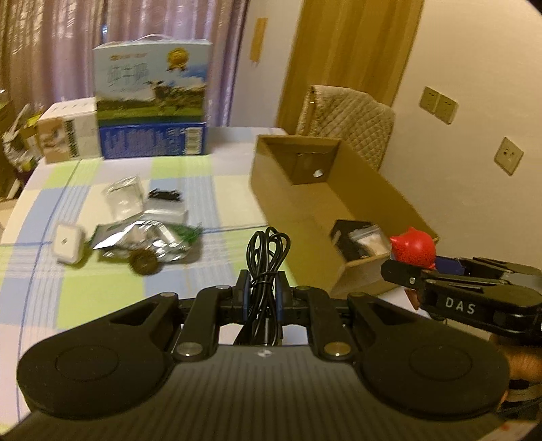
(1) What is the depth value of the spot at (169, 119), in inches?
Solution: 21.5 inches.
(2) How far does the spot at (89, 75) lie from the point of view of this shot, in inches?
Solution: 43.0 inches.
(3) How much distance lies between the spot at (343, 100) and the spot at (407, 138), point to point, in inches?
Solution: 12.4 inches.
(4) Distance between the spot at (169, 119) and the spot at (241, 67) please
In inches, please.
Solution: 36.3 inches.
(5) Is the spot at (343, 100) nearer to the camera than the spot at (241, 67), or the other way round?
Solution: The spot at (343, 100).
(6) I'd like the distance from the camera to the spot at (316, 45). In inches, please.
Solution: 26.7 inches.
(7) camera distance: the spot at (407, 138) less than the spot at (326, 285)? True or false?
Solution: False.
